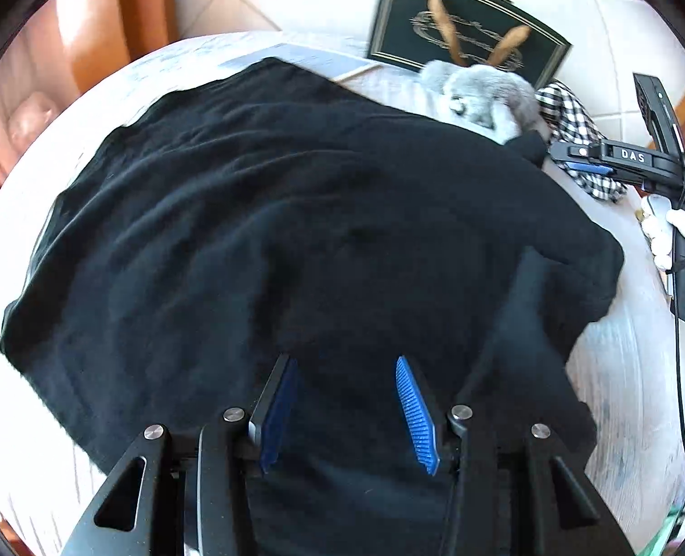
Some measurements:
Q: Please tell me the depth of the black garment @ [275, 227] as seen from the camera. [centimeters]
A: The range from the camera to the black garment @ [275, 227] is 17.3 cm.
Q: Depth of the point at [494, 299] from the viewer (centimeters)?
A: From the viewpoint of this photo, the point at [494, 299] is 16.8 cm away.
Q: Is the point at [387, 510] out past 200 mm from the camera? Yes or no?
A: no
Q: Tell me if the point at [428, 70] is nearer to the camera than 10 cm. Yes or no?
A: no
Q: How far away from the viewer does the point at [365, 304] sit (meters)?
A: The z-distance from the camera to the point at [365, 304] is 0.159 m.
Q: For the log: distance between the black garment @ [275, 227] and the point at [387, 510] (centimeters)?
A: The actual distance between the black garment @ [275, 227] and the point at [387, 510] is close to 18.1 cm.
